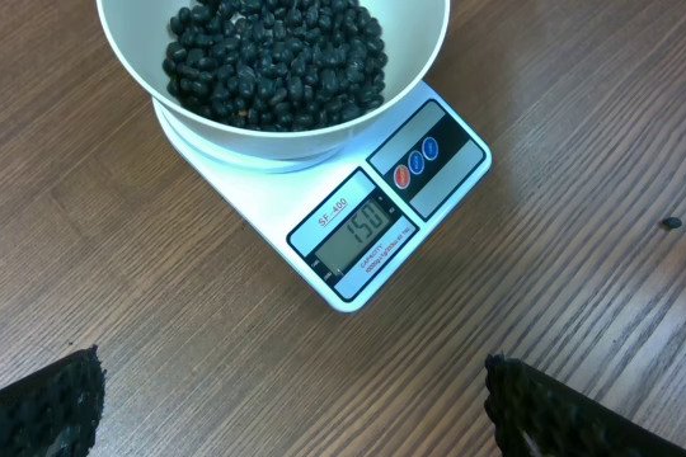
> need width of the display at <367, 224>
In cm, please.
Approximately 2.0 cm.
